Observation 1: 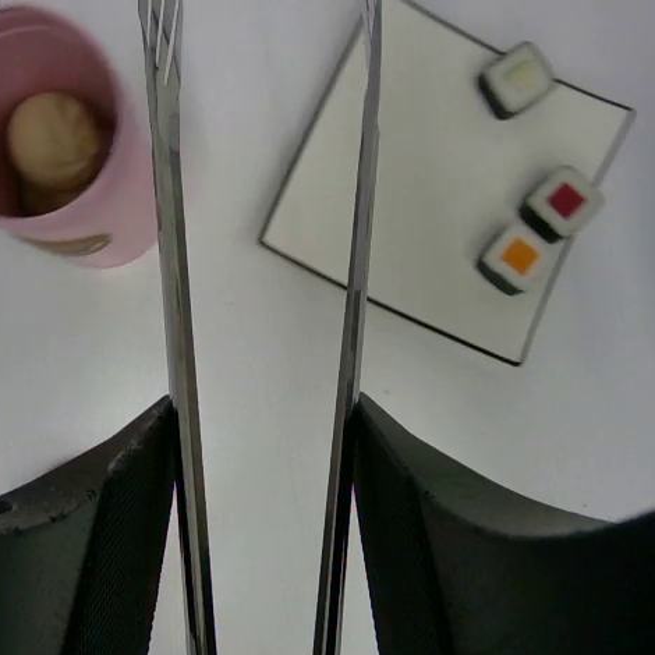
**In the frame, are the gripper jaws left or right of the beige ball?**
right

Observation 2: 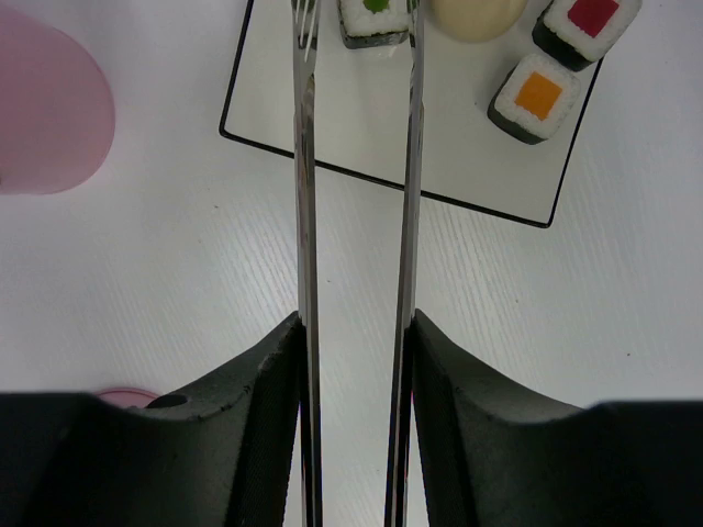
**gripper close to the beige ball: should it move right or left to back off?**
left

